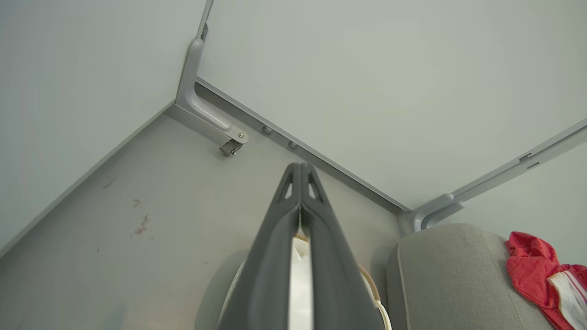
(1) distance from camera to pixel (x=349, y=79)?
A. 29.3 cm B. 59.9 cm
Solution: B.
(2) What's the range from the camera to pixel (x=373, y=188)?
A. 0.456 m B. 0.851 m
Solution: B.
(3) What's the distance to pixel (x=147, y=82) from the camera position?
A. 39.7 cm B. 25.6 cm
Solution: A.
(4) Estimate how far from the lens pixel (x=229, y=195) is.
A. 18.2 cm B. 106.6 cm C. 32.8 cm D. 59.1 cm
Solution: D.
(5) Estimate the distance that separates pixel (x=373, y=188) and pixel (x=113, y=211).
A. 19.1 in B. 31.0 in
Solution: B.
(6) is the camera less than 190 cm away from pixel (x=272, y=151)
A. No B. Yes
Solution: B.
